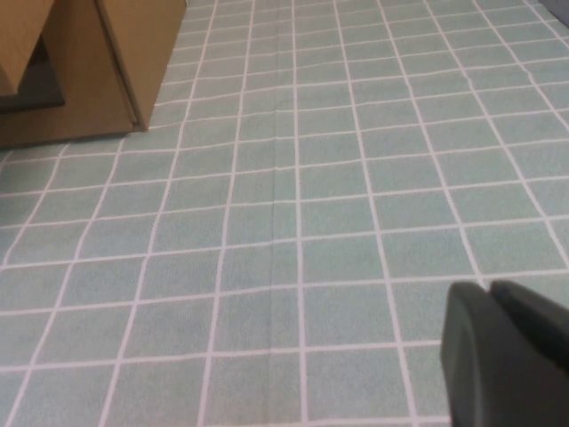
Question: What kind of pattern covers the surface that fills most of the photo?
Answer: The surface has a tile-like grid pattern of squares separated by pale lines.

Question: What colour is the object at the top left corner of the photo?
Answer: The object at the top left is brown.

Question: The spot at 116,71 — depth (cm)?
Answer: around 41.1 cm

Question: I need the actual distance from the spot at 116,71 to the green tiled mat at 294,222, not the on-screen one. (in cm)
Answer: around 18.8 cm

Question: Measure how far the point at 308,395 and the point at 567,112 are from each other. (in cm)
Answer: around 29.7 cm

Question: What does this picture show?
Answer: It shows a mostly empty, pale green surface with a grid of light lines, a brown wood-like object at the top left, and part of a dark gripper at the lower right.

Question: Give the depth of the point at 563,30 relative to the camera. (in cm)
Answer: around 50.4 cm

